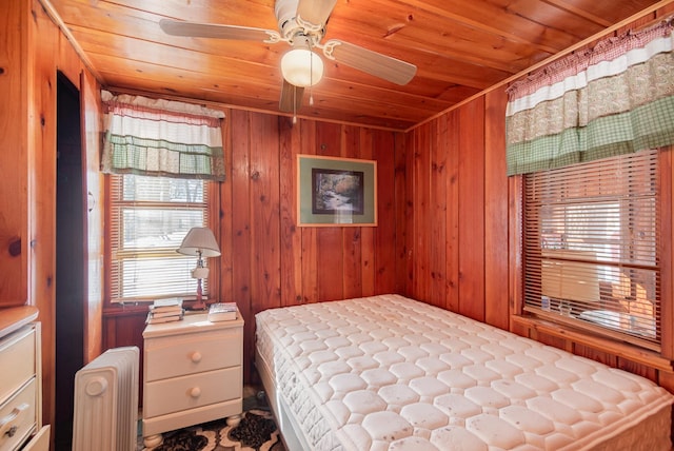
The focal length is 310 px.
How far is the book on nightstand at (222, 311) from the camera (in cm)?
203.9
